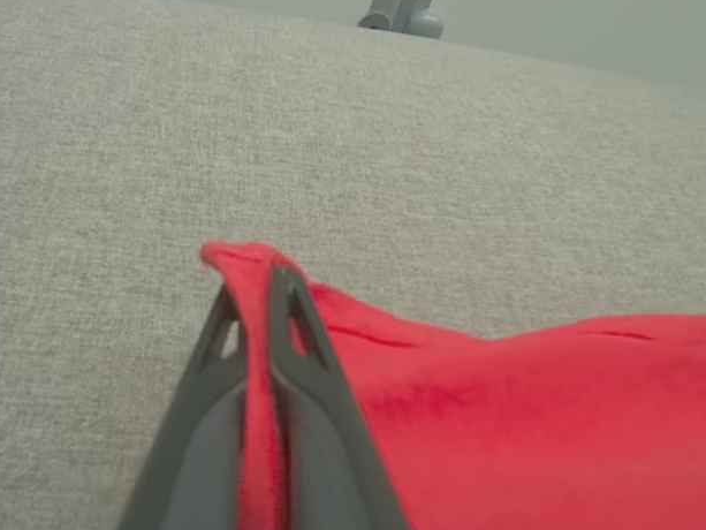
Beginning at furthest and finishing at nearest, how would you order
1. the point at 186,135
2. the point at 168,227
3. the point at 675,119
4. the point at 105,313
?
the point at 675,119 > the point at 186,135 > the point at 168,227 > the point at 105,313

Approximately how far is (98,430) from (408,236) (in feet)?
0.37

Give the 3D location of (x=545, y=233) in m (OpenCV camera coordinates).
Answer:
(0.067, -0.012, 0.213)

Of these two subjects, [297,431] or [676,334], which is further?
[676,334]

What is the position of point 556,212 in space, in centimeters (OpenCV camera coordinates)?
(7.4, -2.0, 22.3)

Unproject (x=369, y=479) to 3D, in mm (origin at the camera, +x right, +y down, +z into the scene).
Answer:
(2, 25, 68)

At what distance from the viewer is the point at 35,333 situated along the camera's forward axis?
0.430 ft

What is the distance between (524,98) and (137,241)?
204mm

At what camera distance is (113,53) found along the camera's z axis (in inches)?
8.61

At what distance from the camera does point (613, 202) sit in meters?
0.24

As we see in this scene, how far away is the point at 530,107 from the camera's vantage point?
0.911ft

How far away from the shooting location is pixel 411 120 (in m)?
0.24

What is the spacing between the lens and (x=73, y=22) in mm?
228

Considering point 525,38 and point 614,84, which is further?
point 525,38

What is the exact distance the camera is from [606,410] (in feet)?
0.54

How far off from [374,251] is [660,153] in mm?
169

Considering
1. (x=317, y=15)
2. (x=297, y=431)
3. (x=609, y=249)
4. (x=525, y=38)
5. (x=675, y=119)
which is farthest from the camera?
(x=525, y=38)

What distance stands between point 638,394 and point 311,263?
0.318ft

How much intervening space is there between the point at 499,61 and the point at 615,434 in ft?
0.68

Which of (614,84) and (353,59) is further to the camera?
(614,84)

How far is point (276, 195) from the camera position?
18.7 centimetres

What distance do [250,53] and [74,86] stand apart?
8.2 cm

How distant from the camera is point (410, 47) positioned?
28.9cm
